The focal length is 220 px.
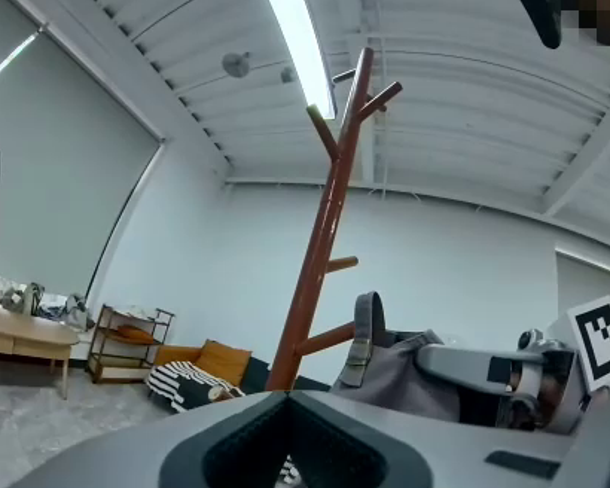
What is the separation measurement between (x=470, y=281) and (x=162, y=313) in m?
3.179

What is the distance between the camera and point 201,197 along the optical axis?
266.0 centimetres

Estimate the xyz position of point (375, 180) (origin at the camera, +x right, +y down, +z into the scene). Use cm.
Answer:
(73.9, -67.3, 234.2)

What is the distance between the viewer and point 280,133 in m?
2.308

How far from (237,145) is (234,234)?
109.3cm

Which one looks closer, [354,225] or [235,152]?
[354,225]

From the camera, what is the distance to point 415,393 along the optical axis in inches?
5.48

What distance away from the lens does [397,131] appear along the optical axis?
1.898m

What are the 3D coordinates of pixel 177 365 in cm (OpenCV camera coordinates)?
(-114.3, 106.3, 163.1)

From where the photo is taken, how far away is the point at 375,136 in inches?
79.61

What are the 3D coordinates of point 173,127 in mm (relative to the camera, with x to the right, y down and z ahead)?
(-1372, -1311, 2118)

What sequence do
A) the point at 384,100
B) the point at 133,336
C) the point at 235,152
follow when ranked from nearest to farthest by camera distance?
the point at 384,100, the point at 133,336, the point at 235,152

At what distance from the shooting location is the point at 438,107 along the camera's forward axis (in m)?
1.563

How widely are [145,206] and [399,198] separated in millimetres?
2623

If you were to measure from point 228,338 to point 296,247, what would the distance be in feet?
3.961

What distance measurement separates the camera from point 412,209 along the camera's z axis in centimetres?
226.9

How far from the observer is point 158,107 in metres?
1.907

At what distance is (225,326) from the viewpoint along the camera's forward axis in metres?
2.171

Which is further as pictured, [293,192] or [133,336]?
[293,192]

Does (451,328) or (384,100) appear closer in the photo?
(384,100)

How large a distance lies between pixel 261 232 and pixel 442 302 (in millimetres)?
2005

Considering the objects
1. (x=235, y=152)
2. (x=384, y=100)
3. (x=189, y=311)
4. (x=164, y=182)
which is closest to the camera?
(x=384, y=100)

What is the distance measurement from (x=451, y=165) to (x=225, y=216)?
261.8 cm
